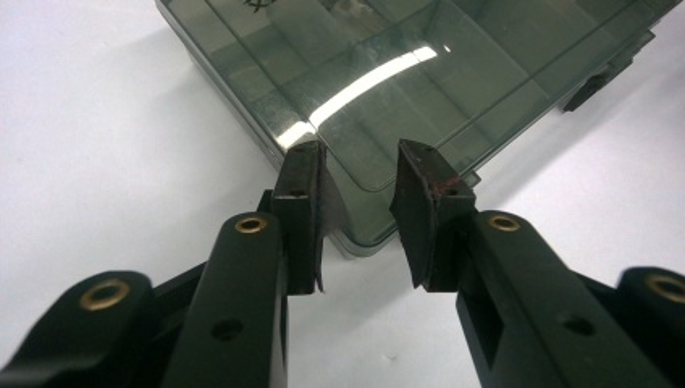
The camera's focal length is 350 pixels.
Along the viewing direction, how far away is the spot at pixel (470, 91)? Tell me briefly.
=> Approximately 136 millimeters.
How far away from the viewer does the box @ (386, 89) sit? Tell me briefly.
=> Estimated at 132 millimeters.
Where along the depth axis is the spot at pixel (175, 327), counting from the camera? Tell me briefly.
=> I'd say 66 millimeters.
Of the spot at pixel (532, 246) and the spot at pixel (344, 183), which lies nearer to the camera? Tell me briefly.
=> The spot at pixel (532, 246) is closer.
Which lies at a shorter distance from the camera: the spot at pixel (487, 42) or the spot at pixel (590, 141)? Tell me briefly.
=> I'd say the spot at pixel (487, 42).
